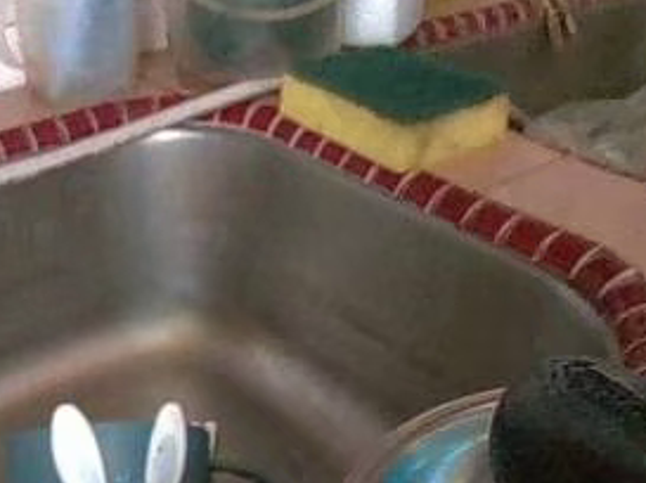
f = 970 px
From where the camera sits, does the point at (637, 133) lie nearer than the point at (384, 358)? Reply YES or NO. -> NO
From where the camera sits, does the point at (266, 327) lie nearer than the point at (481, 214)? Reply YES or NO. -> NO
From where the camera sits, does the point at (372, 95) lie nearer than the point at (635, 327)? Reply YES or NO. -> NO
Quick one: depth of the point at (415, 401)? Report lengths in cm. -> approximately 47.6 cm
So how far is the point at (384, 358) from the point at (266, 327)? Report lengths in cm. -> approximately 8.9 cm
